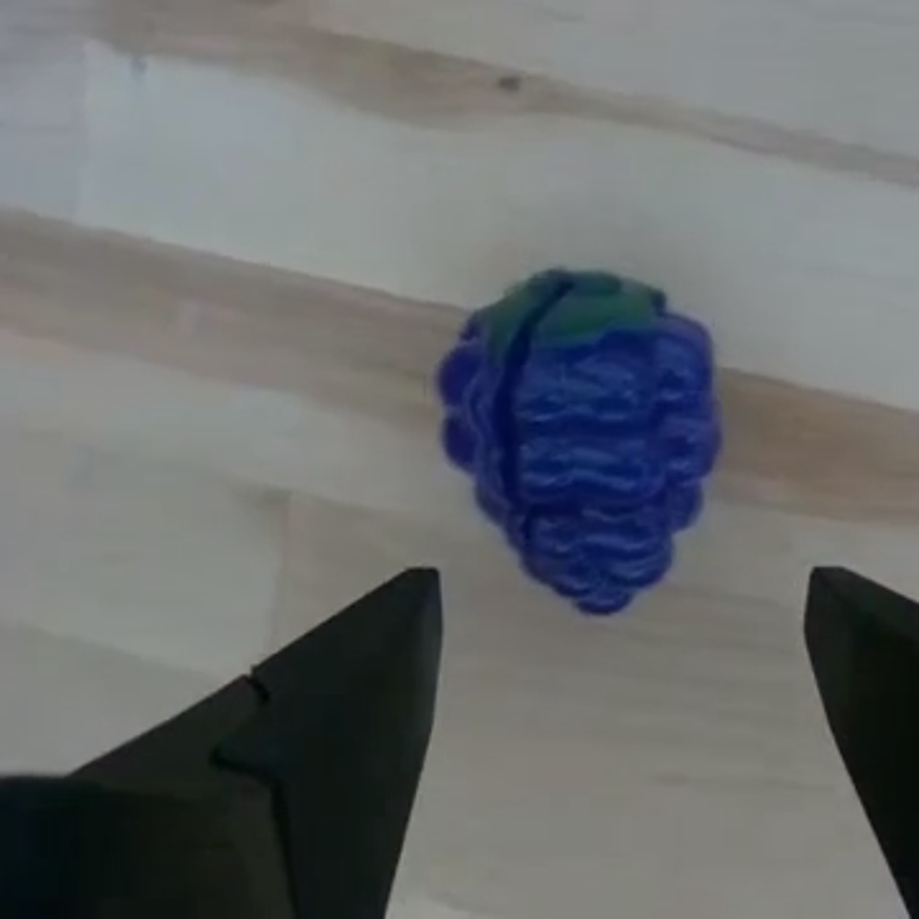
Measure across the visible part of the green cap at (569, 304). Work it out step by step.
True size ≈ 2.9 cm
Edges: (482, 323), (649, 288)
Apparent size = √((649 - 482)² + (323 - 288)²) = 171 px
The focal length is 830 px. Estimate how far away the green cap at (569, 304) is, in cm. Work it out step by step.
Depth = focal length × true size / apparent size = 830 × 2.9 / 171 = 14.1 cm
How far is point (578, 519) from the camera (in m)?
0.142
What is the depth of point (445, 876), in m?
0.200
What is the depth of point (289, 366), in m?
0.178
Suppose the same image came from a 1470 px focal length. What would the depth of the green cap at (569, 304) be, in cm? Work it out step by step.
Depth = focal length × true size / apparent size = 1470 × 2.9 / 171 = 24.9 cm
